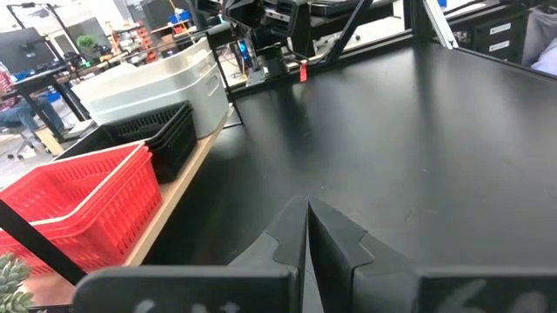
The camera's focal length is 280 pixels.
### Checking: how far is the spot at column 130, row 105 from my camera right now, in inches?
~16 in

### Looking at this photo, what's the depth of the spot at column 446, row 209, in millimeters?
~216 mm

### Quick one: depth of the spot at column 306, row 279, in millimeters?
~210 mm

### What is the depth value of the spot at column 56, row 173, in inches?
~13 in

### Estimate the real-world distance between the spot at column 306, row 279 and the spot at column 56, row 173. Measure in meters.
~0.32 m

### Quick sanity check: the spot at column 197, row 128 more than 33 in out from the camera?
nope

